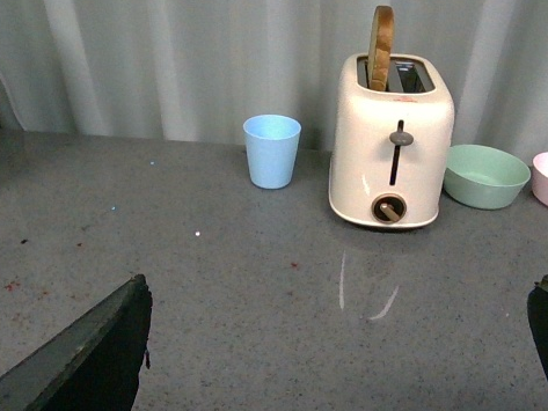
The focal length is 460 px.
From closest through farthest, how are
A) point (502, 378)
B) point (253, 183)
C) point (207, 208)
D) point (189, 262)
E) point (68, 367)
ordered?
point (68, 367), point (502, 378), point (189, 262), point (207, 208), point (253, 183)

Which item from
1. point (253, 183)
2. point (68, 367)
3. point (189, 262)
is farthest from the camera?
point (253, 183)

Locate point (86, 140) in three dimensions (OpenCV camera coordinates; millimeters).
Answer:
(-318, -111, 797)

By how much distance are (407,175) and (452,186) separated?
15.7 centimetres

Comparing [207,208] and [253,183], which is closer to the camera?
[207,208]

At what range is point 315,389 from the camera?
1.238 ft

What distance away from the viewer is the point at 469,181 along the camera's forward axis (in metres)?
0.597

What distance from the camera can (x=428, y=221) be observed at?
21.53 inches

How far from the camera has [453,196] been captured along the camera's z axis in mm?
630

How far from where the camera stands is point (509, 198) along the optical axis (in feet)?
1.977

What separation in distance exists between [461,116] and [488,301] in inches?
13.25

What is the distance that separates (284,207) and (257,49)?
242 mm

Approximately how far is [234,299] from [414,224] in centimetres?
23.0

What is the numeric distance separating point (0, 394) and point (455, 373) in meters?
0.394

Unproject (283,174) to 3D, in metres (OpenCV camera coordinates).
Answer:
(0.013, -0.043, 0.637)

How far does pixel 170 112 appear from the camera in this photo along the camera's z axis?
74.7 cm

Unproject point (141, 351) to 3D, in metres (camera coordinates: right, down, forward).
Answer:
(-0.027, 0.030, 0.096)

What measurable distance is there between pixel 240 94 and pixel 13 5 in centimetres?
37.0

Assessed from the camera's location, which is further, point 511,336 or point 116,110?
point 116,110

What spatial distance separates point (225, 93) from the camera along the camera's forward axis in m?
0.755

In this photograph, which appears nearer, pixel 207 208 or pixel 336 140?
pixel 336 140

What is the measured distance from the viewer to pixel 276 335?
42.6 cm

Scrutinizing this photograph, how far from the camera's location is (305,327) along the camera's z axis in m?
0.435
